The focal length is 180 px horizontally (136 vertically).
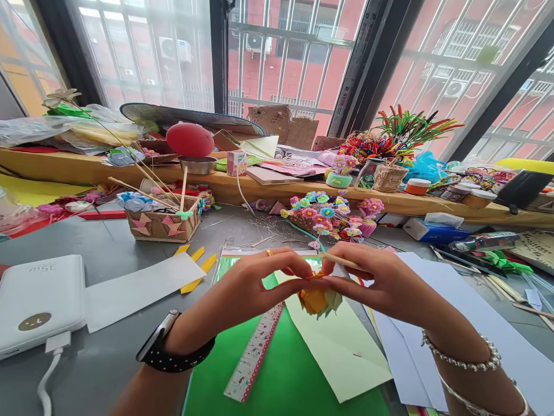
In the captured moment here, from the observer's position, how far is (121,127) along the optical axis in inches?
26.75

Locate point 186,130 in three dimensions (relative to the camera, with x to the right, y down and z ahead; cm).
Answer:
(-22.3, -25.6, 46.5)

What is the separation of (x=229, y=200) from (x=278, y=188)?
181mm

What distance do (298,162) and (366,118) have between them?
22.00 inches

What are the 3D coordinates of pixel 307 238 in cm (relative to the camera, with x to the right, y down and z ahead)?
(8.1, 10.7, 48.2)

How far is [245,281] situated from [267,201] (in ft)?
1.503

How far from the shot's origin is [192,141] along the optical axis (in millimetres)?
487

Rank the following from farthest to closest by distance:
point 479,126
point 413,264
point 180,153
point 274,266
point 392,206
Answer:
point 479,126, point 392,206, point 180,153, point 413,264, point 274,266

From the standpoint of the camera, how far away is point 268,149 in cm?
81.9

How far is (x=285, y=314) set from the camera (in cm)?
27.4

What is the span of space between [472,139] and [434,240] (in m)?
0.967

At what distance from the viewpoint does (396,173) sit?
505 mm

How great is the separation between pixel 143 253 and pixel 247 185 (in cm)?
31.5

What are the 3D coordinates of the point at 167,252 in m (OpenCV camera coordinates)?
(-0.209, 0.114, 0.372)

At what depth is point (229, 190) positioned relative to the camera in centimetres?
60.1

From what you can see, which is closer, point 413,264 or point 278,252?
point 278,252

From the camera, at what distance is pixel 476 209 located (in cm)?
51.0

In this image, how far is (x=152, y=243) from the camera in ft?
1.293

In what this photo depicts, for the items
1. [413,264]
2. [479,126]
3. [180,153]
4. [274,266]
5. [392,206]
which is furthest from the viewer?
[479,126]

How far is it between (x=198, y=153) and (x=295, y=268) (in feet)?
1.639

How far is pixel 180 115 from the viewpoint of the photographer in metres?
0.785

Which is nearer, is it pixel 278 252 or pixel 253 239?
pixel 278 252
